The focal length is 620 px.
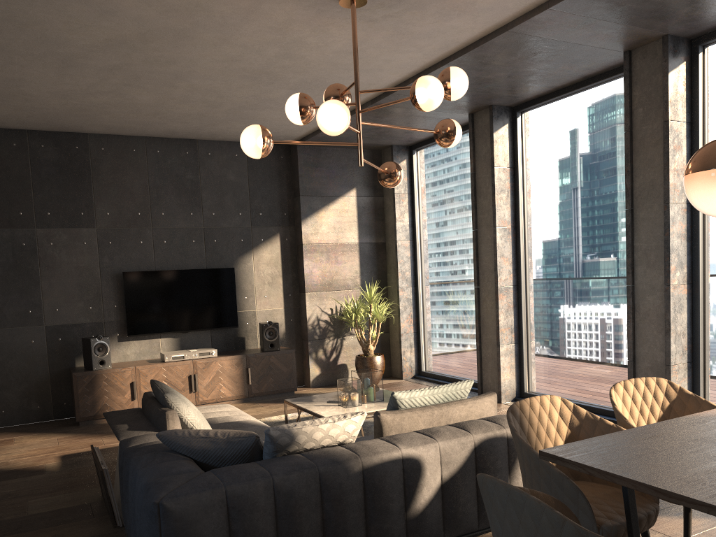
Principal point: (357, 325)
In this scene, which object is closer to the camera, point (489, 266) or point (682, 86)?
point (682, 86)

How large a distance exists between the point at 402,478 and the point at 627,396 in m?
1.13

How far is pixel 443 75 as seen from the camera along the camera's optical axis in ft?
11.8

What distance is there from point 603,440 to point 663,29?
354cm

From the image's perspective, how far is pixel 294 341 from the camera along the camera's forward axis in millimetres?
7882

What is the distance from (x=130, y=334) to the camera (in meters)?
6.87

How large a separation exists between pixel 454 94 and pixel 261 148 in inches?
46.2

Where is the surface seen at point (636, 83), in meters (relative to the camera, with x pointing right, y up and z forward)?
(2.13, 1.85, 4.72)

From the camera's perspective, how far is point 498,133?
243 inches

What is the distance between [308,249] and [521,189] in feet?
8.92

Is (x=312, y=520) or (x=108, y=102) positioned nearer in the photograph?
(x=312, y=520)

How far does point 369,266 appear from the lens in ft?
26.6

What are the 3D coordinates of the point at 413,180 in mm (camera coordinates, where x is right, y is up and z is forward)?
(712, 1850, 7912)

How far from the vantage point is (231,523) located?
8.18 feet

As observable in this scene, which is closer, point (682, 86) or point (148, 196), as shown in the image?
point (682, 86)

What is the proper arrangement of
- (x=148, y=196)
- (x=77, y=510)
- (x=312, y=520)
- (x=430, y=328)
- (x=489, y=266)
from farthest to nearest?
(x=430, y=328)
(x=148, y=196)
(x=489, y=266)
(x=77, y=510)
(x=312, y=520)

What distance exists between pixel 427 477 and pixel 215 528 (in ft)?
3.32

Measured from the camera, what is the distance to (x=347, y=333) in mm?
7631

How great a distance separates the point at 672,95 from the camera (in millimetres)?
4489

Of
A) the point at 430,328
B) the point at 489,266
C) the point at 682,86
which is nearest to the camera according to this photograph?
the point at 682,86

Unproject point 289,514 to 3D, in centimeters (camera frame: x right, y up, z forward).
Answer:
(-29, -80, 260)

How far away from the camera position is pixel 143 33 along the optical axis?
4.10 metres

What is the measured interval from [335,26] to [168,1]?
1090mm
